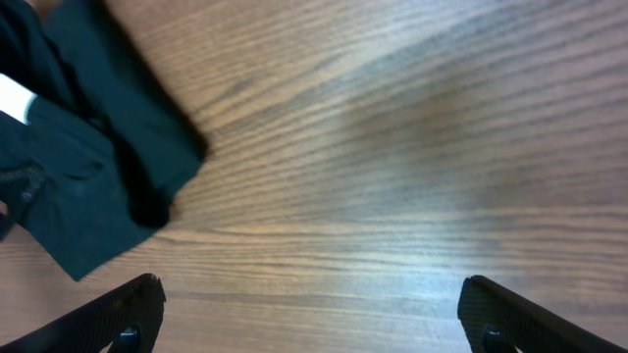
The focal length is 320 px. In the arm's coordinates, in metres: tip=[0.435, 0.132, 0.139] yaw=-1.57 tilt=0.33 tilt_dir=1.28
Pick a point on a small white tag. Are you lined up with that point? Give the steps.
Small white tag: pixel (18, 97)
Going straight down, the gripper lands at: (376, 160)
Error right in the image ≈ -0.298 m
Error up in the image ≈ 0.037 m
Image right, in the arm's axes = (cos(yaw), sin(yaw)) = (cos(-1.57), sin(-1.57)) = (0.001, -1.000)
Image up, in the arm's axes = (-sin(yaw), cos(yaw)) = (1.000, 0.001)
Move = error right × image right + error up × image up = -0.298 × (0.001, -1.000) + 0.037 × (1.000, 0.001) = (0.037, 0.298) m
Target = tip + move = (0.435, 0.132) + (0.037, 0.298) = (0.472, 0.430) m
Distance to move = √(0.037² + 0.298²) = 0.300 m
Lined up (within 0.02 m)? 0.300 ≥ 0.02, so no
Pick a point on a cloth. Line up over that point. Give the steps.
Cloth: pixel (103, 156)
Going straight down, the gripper lands at: (376, 160)
Error right in the image ≈ -0.234 m
Error up in the image ≈ -0.013 m
Image right, in the arm's axes = (cos(yaw), sin(yaw)) = (cos(-1.57), sin(-1.57)) = (0.001, -1.000)
Image up, in the arm's axes = (-sin(yaw), cos(yaw)) = (1.000, 0.001)
Move = error right × image right + error up × image up = -0.234 × (0.001, -1.000) + (-0.013) × (1.000, 0.001) = (-0.013, 0.234) m
Target = tip + move = (0.435, 0.132) + (-0.013, 0.234) = (0.422, 0.366) m
Distance to move = √((-0.013)² + 0.234²) = 0.234 m
Lined up before the move (within 0.02 m)? 0.234 ≥ 0.02, so no
